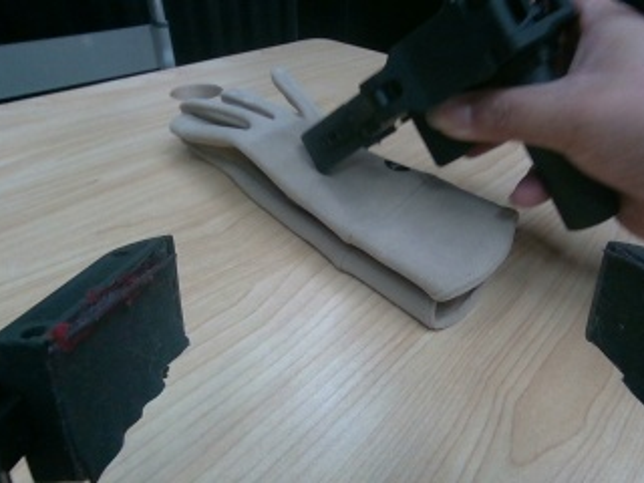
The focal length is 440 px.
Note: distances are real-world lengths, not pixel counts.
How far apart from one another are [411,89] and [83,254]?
0.600ft

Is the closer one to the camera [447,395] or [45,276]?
[447,395]

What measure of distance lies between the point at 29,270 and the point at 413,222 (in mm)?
192

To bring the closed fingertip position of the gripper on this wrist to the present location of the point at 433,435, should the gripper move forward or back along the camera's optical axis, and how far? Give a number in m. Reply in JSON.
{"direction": "forward", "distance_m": 0.039}

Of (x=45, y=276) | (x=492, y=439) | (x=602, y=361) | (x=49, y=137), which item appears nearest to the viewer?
(x=492, y=439)

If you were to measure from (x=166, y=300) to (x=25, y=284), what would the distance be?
0.556ft

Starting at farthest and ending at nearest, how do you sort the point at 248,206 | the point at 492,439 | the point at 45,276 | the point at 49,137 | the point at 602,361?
the point at 49,137 → the point at 248,206 → the point at 45,276 → the point at 602,361 → the point at 492,439

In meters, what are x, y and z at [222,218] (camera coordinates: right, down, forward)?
(-0.058, -0.014, 0.259)

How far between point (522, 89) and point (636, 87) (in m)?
0.04

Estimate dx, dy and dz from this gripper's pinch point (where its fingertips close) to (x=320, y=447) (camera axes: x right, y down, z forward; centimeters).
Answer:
(-1.6, 6.3, 3.6)

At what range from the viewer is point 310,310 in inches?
7.88

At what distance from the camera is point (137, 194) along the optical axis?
0.28 metres

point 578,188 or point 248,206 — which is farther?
point 248,206

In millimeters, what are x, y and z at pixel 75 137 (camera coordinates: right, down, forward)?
(-190, -80, 346)

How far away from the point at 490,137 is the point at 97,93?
0.38 metres

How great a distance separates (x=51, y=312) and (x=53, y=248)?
7.88 inches

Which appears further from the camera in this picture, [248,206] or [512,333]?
[248,206]

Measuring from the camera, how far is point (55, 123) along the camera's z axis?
366 mm

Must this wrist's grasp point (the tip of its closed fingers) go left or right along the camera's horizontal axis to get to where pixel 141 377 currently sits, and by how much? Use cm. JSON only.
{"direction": "left", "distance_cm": 4.7}

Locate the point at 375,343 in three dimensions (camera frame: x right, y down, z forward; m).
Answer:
(0.023, 0.043, 0.185)

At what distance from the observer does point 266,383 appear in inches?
6.68

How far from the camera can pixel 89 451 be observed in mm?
66

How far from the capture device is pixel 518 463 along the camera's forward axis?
143 millimetres

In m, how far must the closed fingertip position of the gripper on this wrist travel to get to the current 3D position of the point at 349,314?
0.09

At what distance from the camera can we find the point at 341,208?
0.722 ft

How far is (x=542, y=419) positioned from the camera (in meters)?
0.16

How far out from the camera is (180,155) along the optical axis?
1.058 ft
